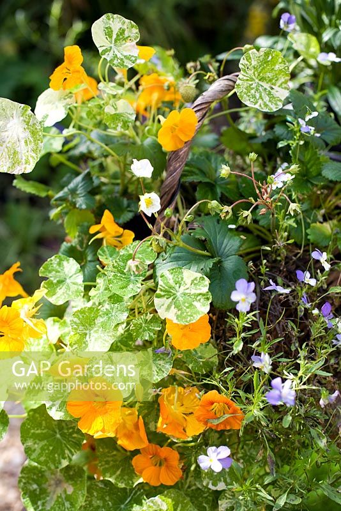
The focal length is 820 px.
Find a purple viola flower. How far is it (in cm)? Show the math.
Pixel: (216, 458)
Edges: (198, 464), (229, 455)
Size in pixels = sqrt((229 - 198)**2 + (464 - 455)**2) = 32 px
Physical size ~ 2.9 cm
Distance = focal length * physical size / size in pixels = 820 * 2.9 / 32 = 74.3 cm
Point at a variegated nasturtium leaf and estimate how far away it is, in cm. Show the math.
Pixel: (263, 79)
Edges: (263, 48), (263, 111)
Size in pixels = 111 - 48 = 63 px
Physical size ~ 6.3 cm
Distance = focal length * physical size / size in pixels = 820 * 6.3 / 63 = 82.0 cm
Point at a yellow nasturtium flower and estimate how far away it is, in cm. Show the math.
Pixel: (112, 232)
Edges: (97, 223), (130, 243)
Size in pixels = sqrt((130 - 97)**2 + (243 - 223)**2) = 39 px
Physical size ~ 4.0 cm
Distance = focal length * physical size / size in pixels = 820 * 4.0 / 39 = 84.1 cm
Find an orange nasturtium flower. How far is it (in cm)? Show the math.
Pixel: (96, 409)
Edges: (80, 389), (113, 434)
Size in pixels = sqrt((113 - 80)**2 + (434 - 389)**2) = 56 px
Physical size ~ 5.3 cm
Distance = focal length * physical size / size in pixels = 820 * 5.3 / 56 = 77.6 cm
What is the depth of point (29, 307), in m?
0.81
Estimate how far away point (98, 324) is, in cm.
79.7
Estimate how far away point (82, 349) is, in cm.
80.0
